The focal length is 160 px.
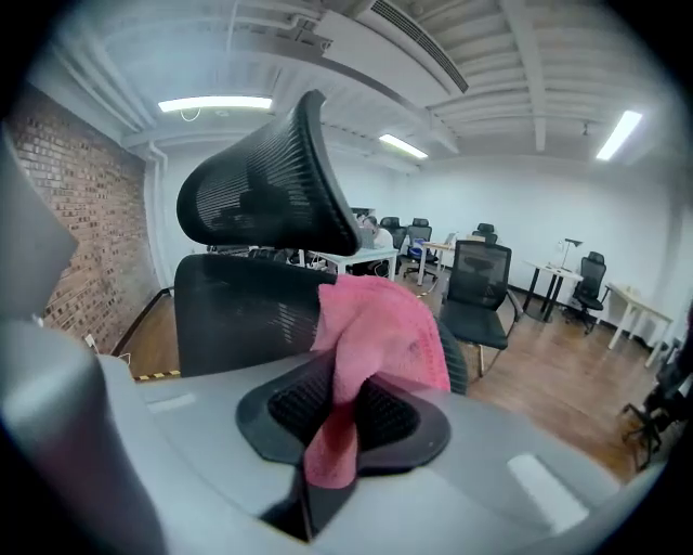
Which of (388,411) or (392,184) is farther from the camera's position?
(392,184)

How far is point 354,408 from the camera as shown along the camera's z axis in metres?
0.085

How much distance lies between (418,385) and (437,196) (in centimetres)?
421.6

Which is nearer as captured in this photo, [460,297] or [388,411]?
[388,411]

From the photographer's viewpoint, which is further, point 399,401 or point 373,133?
point 373,133

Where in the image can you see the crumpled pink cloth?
(378, 325)

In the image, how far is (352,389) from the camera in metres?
0.082

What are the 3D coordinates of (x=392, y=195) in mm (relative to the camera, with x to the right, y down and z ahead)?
(1275, -2140, 4206)

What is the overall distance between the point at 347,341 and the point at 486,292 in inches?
57.89

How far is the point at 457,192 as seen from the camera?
9.552 ft

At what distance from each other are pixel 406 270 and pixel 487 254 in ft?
7.215

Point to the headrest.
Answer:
(265, 195)

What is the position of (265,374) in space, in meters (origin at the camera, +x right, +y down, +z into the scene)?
(-0.035, 0.045, 0.060)

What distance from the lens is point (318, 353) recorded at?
0.091 metres

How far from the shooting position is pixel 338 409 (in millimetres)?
85

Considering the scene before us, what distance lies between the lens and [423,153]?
8.095 ft

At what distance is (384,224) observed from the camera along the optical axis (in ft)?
7.324

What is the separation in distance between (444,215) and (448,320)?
10.382 ft

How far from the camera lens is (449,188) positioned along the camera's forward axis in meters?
3.018
